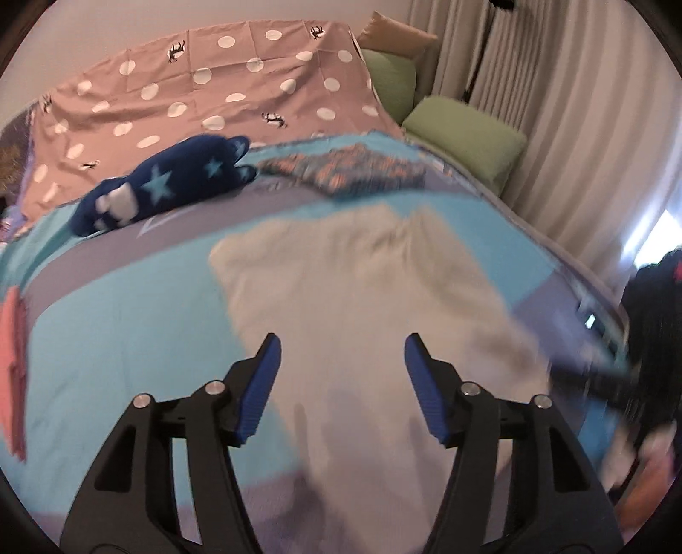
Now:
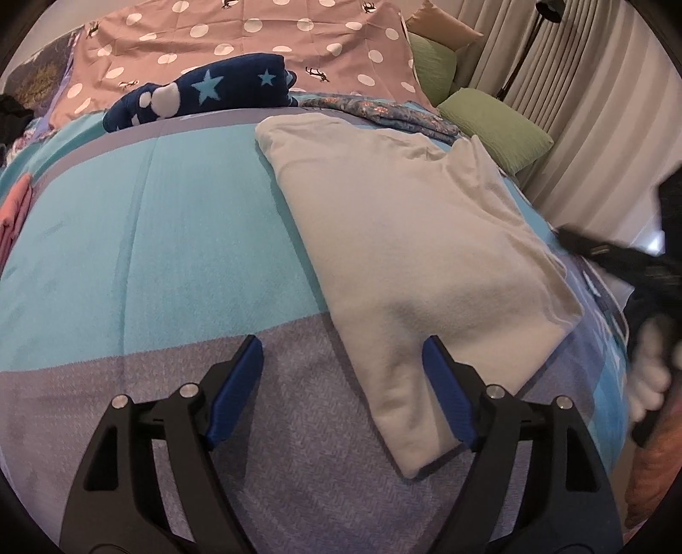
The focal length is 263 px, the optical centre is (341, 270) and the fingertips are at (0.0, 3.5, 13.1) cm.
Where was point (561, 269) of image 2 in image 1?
[525, 346]
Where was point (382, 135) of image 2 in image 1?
[341, 227]
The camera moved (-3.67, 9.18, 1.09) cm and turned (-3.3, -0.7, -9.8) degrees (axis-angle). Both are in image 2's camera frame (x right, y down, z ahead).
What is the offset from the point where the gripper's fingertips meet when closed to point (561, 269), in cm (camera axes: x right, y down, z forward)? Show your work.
In image 1: (525, 346)
Lens distortion: too large to triangulate
Estimated depth ≈ 16.9 cm
Right of the camera ≈ 19.2 cm
Down from the camera ≈ -0.1 cm
Offset = (right, down, depth) − fingertips = (19.2, -0.1, 16.9) − (0.0, 3.5, 13.1) = (19.2, -3.6, 3.8) cm
Between the fingers? no
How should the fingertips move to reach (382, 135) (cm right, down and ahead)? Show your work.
In image 1: (341, 227)
Lens distortion: too large to triangulate
Estimated depth ≈ 26.6 cm
Right of the camera ≈ 4.7 cm
Down from the camera ≈ -15.3 cm
Offset = (right, down, depth) − fingertips = (4.7, -15.3, 26.6) − (0.0, 3.5, 13.1) = (4.7, -18.8, 13.5) cm
Between the fingers? no
